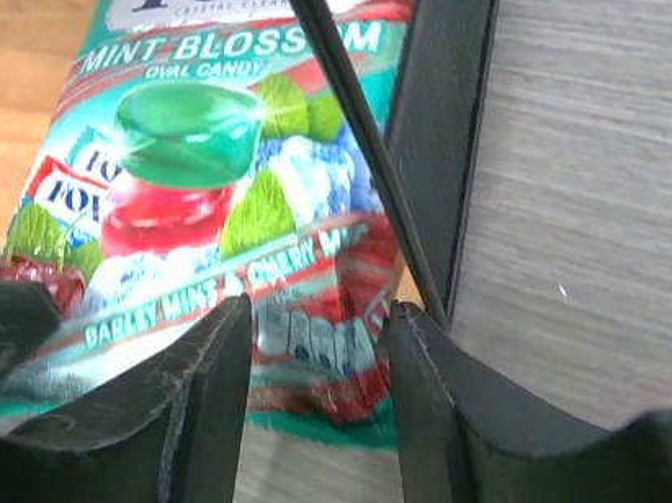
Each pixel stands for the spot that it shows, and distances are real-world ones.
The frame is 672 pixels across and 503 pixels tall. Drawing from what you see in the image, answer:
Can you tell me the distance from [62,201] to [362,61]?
0.092 metres

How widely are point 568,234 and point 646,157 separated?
33 millimetres

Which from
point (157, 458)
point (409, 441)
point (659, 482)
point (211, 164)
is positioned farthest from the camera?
point (211, 164)

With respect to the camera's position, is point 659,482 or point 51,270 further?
point 51,270

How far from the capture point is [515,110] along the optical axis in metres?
0.200

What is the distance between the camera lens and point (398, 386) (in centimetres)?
13.2

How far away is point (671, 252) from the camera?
0.174 meters

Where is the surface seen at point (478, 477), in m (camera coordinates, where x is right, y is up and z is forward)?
(0.014, -0.023, 0.066)

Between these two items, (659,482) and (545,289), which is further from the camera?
(545,289)

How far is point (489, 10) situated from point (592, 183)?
0.068 metres

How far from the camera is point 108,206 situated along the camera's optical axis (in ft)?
0.567

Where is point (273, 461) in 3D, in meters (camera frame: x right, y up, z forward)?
(-0.018, -0.059, 0.181)

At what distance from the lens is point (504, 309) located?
0.589ft

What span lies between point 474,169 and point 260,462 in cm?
10.7

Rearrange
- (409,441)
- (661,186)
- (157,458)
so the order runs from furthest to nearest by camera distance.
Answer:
1. (661,186)
2. (409,441)
3. (157,458)

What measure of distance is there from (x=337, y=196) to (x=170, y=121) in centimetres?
5.5

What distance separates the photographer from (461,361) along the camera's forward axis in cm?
10.4

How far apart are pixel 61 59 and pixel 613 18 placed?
0.636 feet

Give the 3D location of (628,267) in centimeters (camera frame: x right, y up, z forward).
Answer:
(8.0, -0.4, 17.5)

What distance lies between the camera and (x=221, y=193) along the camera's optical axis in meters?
0.158

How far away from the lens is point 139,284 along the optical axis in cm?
16.4

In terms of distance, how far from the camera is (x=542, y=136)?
7.67 inches
